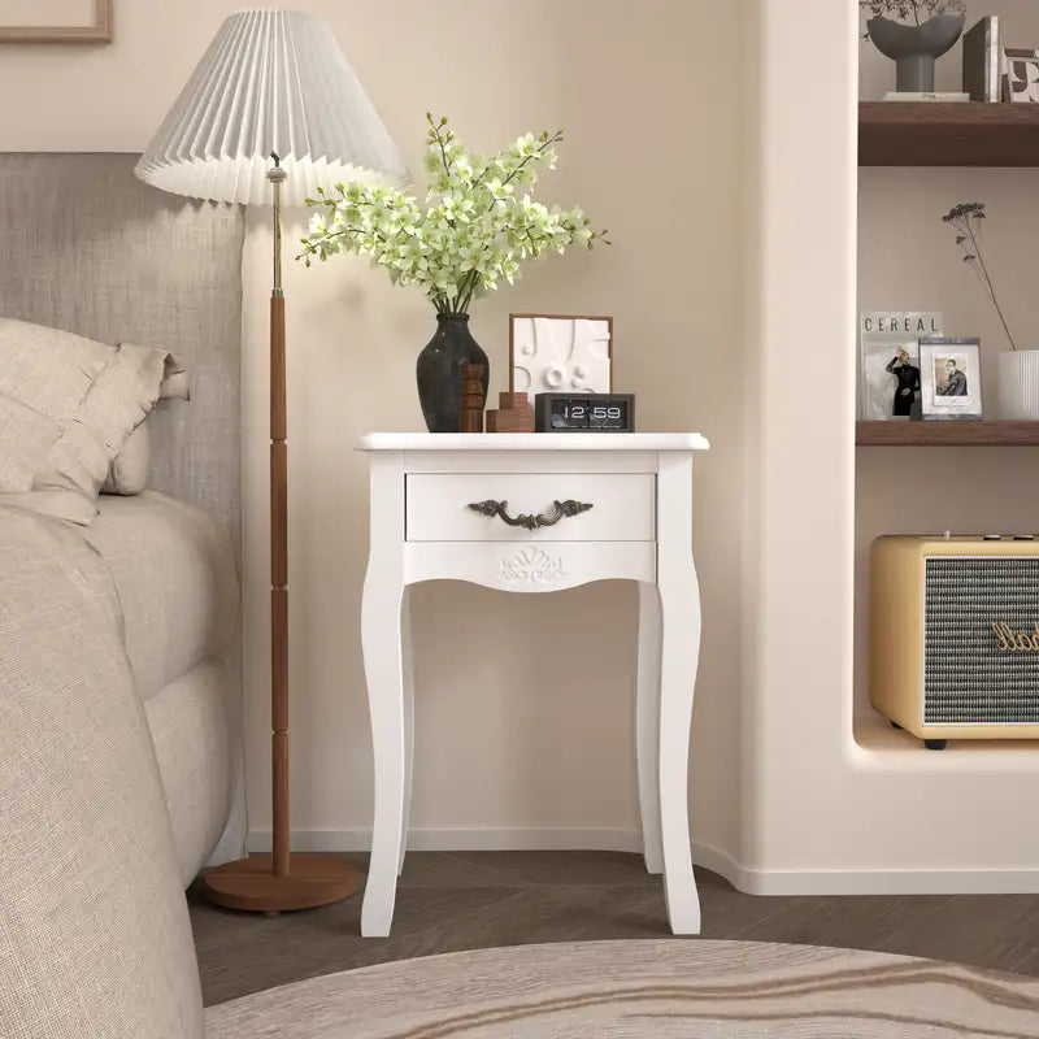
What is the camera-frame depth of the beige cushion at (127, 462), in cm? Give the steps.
Opposite edges: (148, 422), (116, 495)
True size across the view ≈ 13.3 cm
Size in the image = √((148 - 116)² + (495 - 422)²) = 80 px
Focal length ≈ 1150 px
Distance from the camera = focal length × true size / size in the image = 1150 × 13.3 / 80 = 191.2 cm
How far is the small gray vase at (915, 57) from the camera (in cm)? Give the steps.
Opposite edges: (865, 23), (964, 23)
True size across the view ≈ 18.2 cm
Size in the image = 964 - 865 = 99 px
Distance from the camera = focal length × true size / size in the image = 1150 × 18.2 / 99 = 211.4 cm
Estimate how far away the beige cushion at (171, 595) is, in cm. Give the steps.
Opposite edges: (102, 495), (168, 685)
True size across the view ≈ 30.0 cm
Size in the image = √((168 - 102)² + (685 - 495)²) = 201 px
Distance from the camera = focal length × true size / size in the image = 1150 × 30.0 / 201 = 171.6 cm
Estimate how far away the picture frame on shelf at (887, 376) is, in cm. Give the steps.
Opposite edges: (899, 311), (899, 417)
True size across the view ≈ 19.9 cm
Size in the image = 417 - 311 = 106 px
Distance from the camera = focal length × true size / size in the image = 1150 × 19.9 / 106 = 215.9 cm
